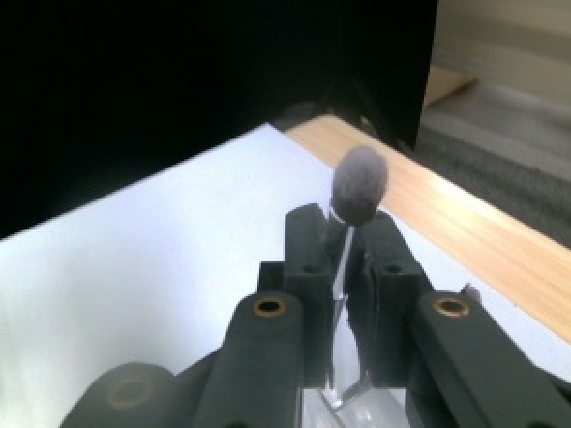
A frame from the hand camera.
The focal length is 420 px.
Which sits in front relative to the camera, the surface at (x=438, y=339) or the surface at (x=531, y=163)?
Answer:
the surface at (x=438, y=339)
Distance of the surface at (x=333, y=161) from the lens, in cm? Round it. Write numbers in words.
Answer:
fifty-three centimetres
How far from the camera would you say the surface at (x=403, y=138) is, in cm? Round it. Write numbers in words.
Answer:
one hundred forty-one centimetres
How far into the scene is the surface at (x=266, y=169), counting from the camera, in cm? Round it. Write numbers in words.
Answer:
fifty-one centimetres
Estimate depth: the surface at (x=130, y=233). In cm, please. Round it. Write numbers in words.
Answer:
forty-six centimetres
